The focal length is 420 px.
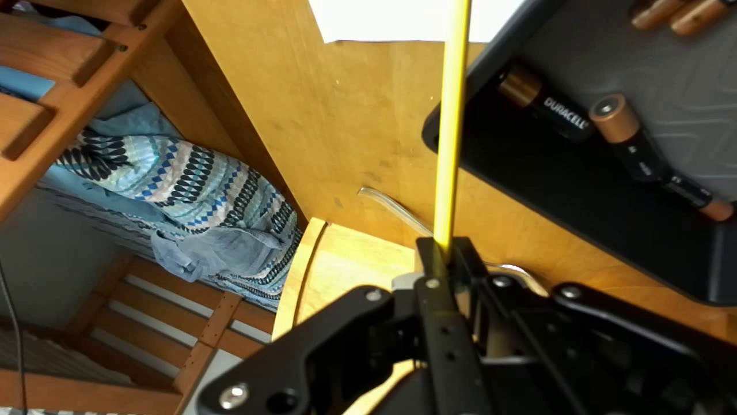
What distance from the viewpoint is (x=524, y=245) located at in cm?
34.7

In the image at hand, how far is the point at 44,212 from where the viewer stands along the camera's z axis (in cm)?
249.1

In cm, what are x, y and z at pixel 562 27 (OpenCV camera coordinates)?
(7.4, -7.1, 16.5)

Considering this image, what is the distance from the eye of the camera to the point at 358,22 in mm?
208

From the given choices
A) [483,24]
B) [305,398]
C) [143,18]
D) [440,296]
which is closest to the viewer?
[305,398]

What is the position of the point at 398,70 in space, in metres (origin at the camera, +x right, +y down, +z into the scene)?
(0.014, -0.075, 0.227)

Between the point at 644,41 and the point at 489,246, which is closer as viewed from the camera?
the point at 644,41

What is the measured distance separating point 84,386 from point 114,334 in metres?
1.101

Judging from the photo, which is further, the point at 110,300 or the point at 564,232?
the point at 110,300

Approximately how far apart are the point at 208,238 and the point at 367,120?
1512 millimetres

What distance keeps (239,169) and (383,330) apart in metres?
1.517

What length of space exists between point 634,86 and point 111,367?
10.905 feet

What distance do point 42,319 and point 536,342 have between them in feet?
11.125

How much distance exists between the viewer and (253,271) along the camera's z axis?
1.944 m

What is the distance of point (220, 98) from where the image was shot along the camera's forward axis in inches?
56.63

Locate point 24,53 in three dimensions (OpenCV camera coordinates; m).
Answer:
(-0.863, -0.390, 1.051)

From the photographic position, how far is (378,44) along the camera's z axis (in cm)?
21.6

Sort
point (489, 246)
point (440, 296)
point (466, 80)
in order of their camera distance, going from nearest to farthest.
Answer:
point (440, 296) → point (466, 80) → point (489, 246)

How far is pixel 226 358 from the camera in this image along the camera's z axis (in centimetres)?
281.3

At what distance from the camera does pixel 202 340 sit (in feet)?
9.230

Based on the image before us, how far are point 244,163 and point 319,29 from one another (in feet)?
4.758

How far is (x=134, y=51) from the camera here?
1045 mm

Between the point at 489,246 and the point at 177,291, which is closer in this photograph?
the point at 489,246
